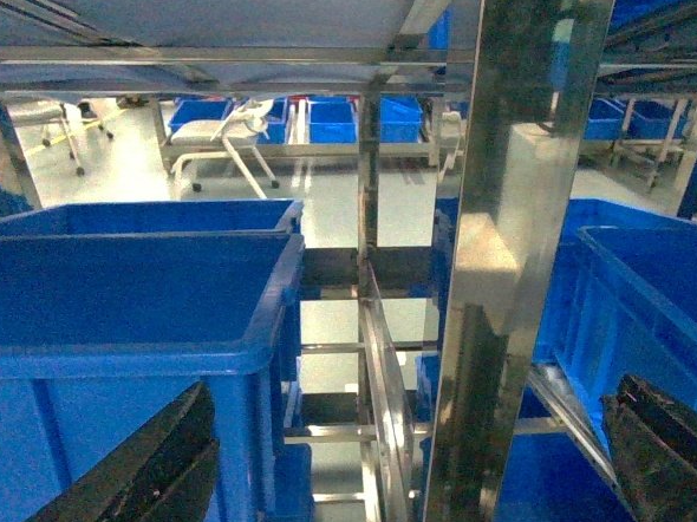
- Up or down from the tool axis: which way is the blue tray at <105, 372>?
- down
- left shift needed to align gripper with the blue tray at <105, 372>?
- yes
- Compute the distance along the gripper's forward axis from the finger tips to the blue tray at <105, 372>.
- 0.136 metres
